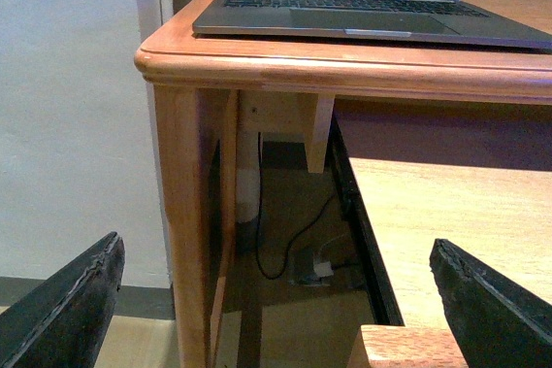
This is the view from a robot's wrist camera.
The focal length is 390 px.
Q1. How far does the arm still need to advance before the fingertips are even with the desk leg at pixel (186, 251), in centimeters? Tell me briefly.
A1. 23.8cm.

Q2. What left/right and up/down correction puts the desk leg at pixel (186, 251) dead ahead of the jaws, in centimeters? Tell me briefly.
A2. 6.8cm to the left and 21.6cm down, then it's aligned.

